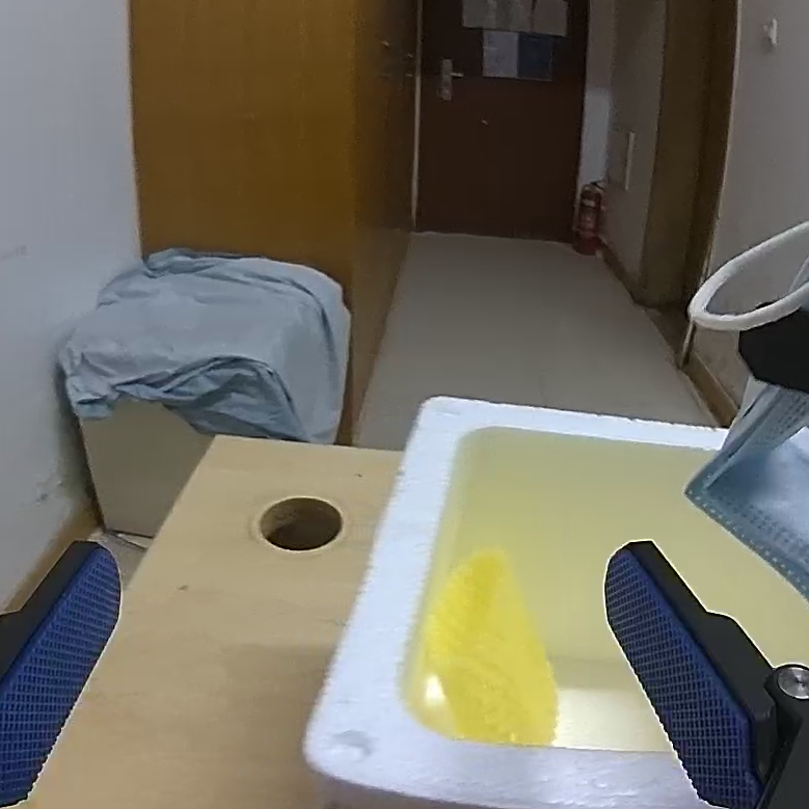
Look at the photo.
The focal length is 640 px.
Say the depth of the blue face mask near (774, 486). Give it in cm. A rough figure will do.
15 cm
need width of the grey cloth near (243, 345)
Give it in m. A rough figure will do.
0.66 m
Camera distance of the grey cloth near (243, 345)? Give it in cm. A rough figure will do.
127 cm
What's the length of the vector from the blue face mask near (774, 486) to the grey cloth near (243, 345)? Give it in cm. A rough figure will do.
118 cm
